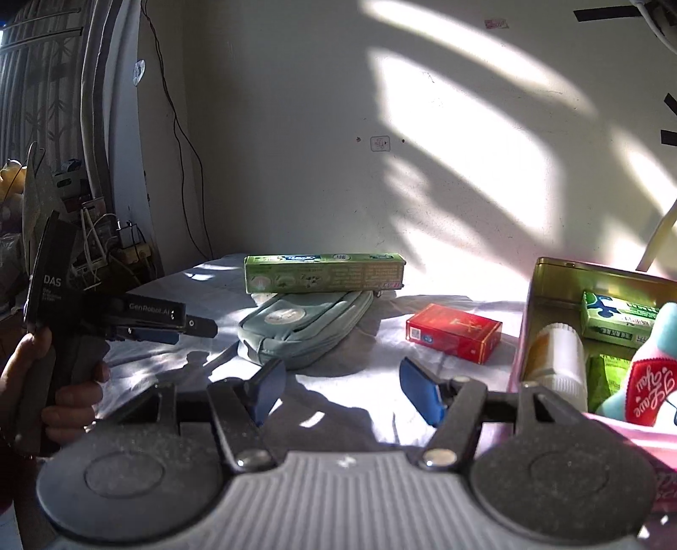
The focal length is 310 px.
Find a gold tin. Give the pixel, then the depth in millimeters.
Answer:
(550, 288), 367 millimeters

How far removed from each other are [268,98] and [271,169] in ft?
0.495

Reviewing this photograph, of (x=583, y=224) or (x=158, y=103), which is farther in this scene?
(x=158, y=103)

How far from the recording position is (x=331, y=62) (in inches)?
16.98

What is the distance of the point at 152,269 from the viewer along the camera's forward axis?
2.423ft

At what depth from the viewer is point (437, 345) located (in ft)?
1.000

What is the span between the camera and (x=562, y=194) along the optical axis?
326 millimetres

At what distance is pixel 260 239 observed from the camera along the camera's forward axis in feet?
2.298

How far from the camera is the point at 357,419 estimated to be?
23.2cm

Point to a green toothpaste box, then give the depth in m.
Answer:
(324, 273), 0.393 m

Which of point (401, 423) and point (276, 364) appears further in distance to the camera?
point (401, 423)

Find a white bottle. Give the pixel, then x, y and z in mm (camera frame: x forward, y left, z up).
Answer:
(559, 360), at (181, -148, -46)

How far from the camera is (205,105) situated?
0.648 meters

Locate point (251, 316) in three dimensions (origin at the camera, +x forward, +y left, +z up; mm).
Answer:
(335, 103, -25)

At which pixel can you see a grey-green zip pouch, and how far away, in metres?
[303,326], 0.312 metres

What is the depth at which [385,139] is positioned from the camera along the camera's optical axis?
444 millimetres

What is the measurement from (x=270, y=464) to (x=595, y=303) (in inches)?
15.95

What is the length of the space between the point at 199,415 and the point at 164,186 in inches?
32.86

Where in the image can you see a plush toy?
(648, 377)

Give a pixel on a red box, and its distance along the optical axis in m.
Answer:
(455,332), 0.293 m

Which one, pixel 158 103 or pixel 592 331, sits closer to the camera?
pixel 592 331

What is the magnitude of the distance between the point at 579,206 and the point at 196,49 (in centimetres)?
93.3

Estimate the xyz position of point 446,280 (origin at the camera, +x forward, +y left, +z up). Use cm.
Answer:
(47.7, -15.6, 2.0)
